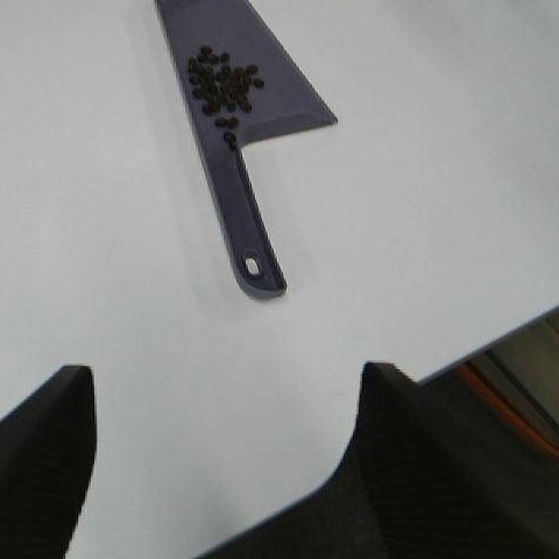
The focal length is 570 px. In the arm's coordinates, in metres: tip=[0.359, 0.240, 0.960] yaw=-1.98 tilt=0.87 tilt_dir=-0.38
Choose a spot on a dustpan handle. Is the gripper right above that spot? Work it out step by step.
Dustpan handle: at (249, 227)
Going straight down, the gripper lands at: (226, 512)
Offset right in the image: about 0.016 m
Offset up in the image: about 0.189 m
Image right, in the arm's axes = (cos(yaw), sin(yaw)) = (cos(-1.98), sin(-1.98)) = (-0.398, -0.917)
Image up, in the arm's axes = (-sin(yaw), cos(yaw)) = (0.917, -0.398)
Move = offset right * image right + offset up * image up = 0.016 * (-0.398, -0.917) + 0.189 * (0.917, -0.398) = (0.167, -0.090) m
New position = tip + move = (0.359, 0.240) + (0.167, -0.090) = (0.526, 0.150) m
Length of the move = sqrt(0.167^2 + (-0.090)^2) = 0.190 m
Lined up (within 0.02 m)? 0.190 >= 0.02, so no
